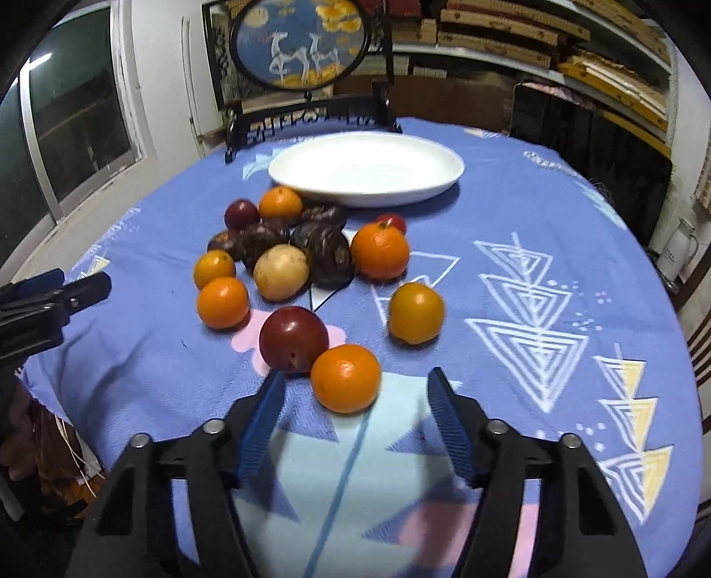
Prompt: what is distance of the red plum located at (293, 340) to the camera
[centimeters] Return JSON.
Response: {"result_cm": 14.0}

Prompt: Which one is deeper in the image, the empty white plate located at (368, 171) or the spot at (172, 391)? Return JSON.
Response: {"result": "empty white plate located at (368, 171)"}

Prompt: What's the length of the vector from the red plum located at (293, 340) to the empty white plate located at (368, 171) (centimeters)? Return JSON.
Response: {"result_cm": 29.8}

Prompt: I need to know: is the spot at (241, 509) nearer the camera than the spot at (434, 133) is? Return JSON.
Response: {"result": true}

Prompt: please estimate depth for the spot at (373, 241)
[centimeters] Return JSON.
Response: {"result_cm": 19.2}

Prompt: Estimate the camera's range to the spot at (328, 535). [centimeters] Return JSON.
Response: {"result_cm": 8.9}

